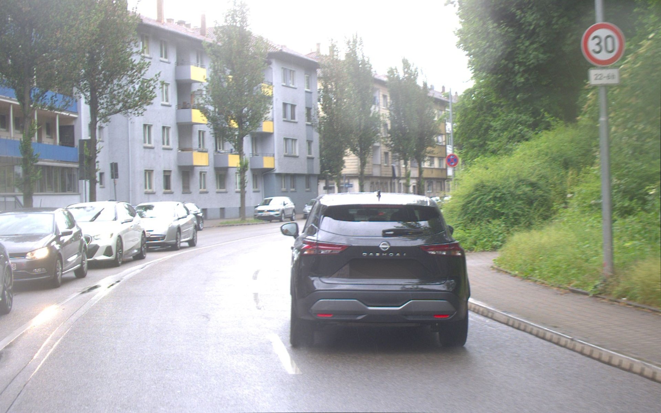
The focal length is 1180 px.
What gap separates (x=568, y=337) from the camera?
1246 cm

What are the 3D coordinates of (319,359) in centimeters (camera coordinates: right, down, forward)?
(-8, 151, 1136)

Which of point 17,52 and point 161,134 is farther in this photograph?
point 161,134

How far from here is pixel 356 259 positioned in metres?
11.0

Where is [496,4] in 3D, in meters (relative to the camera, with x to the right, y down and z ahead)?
(6.07, -7.05, 42.41)

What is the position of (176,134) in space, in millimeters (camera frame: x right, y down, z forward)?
(-9458, -4184, 73602)

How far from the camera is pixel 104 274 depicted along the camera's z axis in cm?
2428

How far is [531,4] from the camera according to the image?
41740 mm

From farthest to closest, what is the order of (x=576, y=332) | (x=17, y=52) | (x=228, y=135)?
(x=228, y=135) > (x=17, y=52) > (x=576, y=332)

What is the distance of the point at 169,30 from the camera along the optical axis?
2853 inches

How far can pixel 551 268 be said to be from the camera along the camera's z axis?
19171 millimetres

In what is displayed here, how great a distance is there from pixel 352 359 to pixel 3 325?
5.70m

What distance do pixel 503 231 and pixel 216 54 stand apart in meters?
52.9

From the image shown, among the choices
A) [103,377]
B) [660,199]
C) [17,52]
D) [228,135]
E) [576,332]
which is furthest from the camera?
[228,135]

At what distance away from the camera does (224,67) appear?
70.2 meters

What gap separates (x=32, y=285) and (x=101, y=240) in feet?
19.0

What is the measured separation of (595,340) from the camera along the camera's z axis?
12091 millimetres

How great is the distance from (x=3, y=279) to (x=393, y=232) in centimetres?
660

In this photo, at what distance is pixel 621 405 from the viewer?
8.99 metres

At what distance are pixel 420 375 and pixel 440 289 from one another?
91 centimetres

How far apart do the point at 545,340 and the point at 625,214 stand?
38.1ft

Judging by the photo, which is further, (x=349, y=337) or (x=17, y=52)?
(x=17, y=52)

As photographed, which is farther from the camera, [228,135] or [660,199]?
[228,135]
